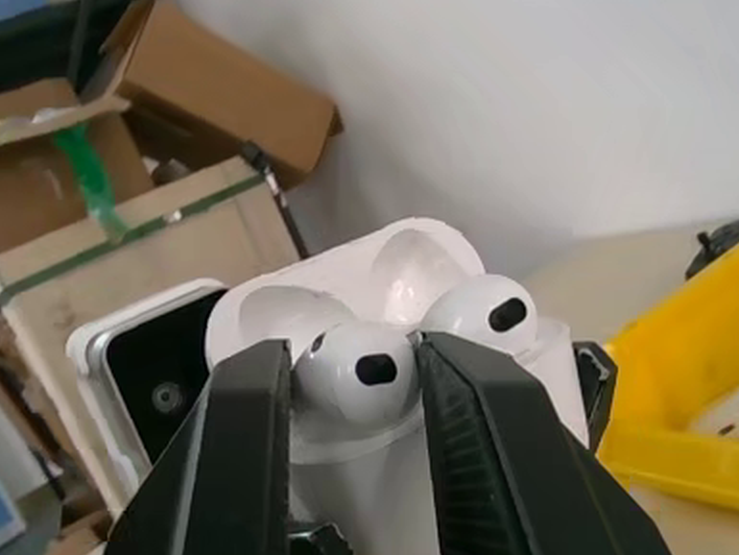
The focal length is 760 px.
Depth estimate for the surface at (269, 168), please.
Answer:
1.13 metres.
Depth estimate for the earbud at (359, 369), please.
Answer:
0.10 metres.
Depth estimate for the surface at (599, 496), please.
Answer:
0.07 metres.
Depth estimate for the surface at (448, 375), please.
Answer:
0.09 metres.
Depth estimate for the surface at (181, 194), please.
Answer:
1.06 metres.
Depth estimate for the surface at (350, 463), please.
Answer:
0.10 metres.
